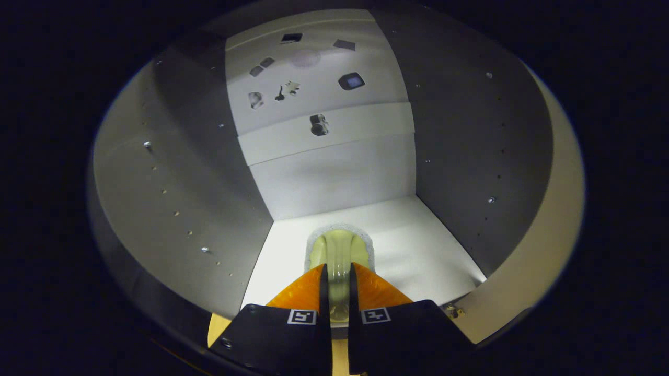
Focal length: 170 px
Of the open cabinet at pixel <334, 172> and the white cabinet floor at pixel <418, 250>, the more distant from the viewpoint is the open cabinet.
Of the point at <388, 209> and the point at <249, 292>, the more distant from the viewpoint is the point at <388, 209>.
Of the point at <273, 267> and the point at <287, 233>, the more distant from the viewpoint is the point at <287, 233>.
Of the point at <350, 69> and the point at <451, 138>, the more distant from the viewpoint is the point at <350, 69>.
The estimated depth of the point at <283, 77> from the camera is twenty-five centimetres.
